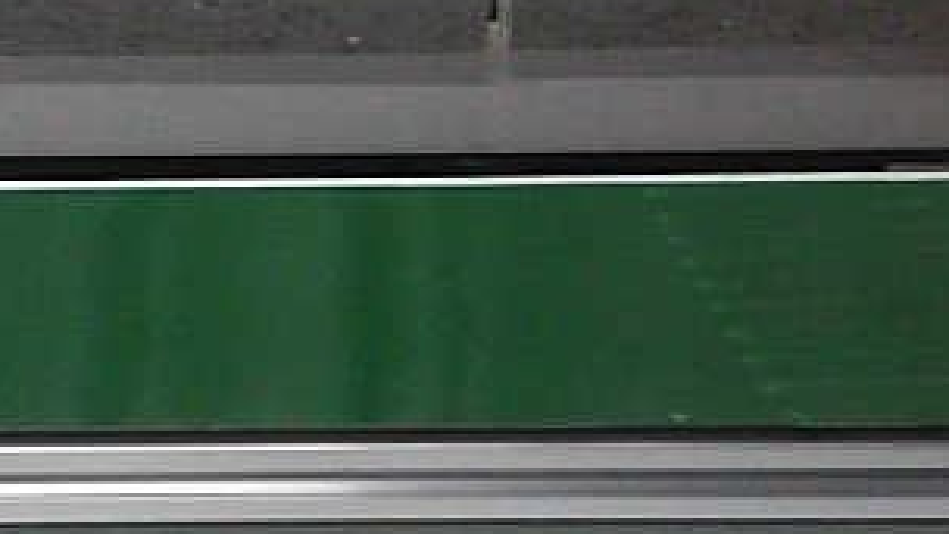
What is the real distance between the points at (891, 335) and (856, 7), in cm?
31.1
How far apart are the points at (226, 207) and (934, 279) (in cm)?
19.7
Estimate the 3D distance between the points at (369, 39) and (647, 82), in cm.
12.5
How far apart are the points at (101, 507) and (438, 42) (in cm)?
36.4
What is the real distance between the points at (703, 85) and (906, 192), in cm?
22.5
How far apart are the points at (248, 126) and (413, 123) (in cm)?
7.4
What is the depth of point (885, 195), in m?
0.46
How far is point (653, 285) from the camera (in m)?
0.40
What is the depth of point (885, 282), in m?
0.40
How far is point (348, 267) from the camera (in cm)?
42.1
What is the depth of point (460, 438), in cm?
34.0
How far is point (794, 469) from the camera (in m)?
0.34
